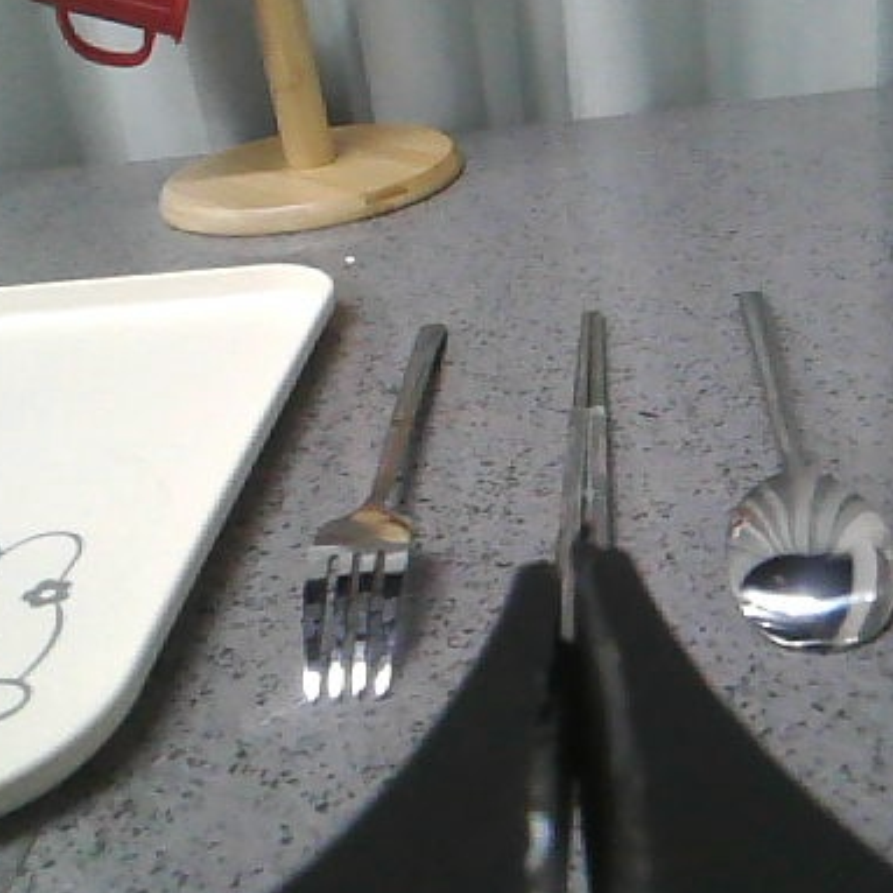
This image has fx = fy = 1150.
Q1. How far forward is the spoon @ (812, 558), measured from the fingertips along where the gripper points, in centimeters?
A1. About 12.1 cm along the axis.

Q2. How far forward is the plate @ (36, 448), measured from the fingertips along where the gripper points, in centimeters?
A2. About 21.9 cm along the axis.

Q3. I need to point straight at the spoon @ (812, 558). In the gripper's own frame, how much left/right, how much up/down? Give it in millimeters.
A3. The gripper should go 53 mm right and 65 mm down.

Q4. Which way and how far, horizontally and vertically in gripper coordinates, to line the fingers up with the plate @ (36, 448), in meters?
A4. In the end effector's frame, pointing the fingers straight at the plate @ (36, 448) calls for a shift of 0.163 m left and 0.088 m down.

